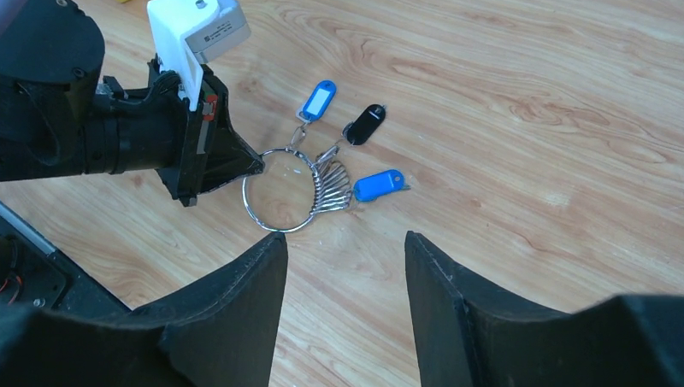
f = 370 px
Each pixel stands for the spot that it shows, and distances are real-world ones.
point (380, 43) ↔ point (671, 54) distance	0.263m
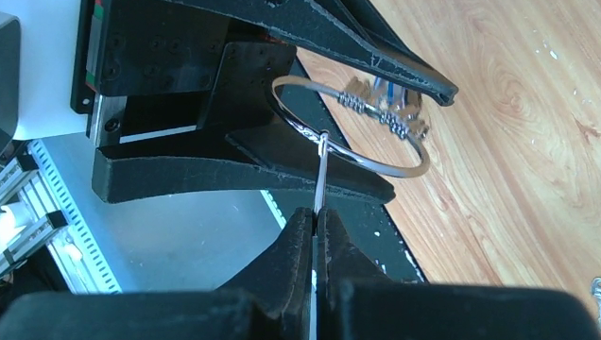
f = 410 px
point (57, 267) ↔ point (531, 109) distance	0.791m
